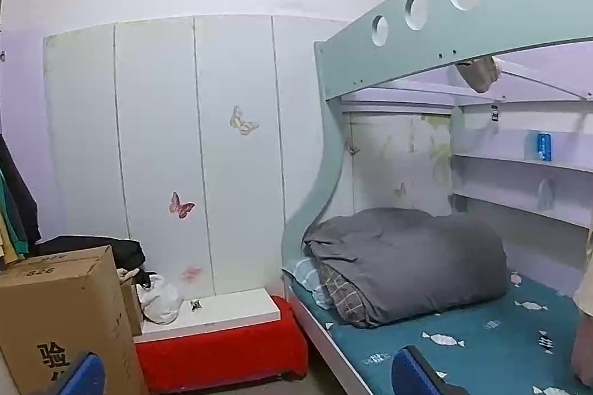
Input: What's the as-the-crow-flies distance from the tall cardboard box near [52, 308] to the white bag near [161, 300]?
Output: approximately 0.623 m
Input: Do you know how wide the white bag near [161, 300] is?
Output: approximately 0.222 m
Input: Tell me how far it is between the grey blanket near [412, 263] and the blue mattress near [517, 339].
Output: approximately 0.540 m
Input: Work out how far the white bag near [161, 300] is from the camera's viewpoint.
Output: approximately 1.583 m
